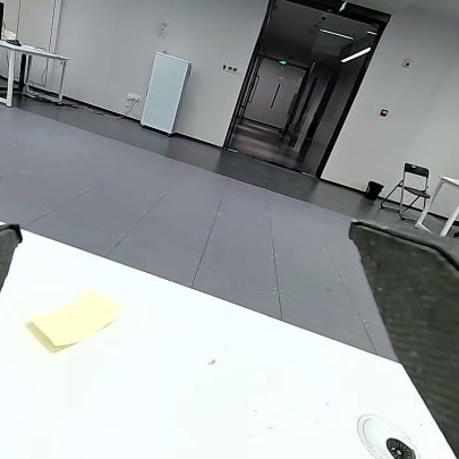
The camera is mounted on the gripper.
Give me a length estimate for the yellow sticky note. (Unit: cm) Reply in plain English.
8.5 centimeters end to end.
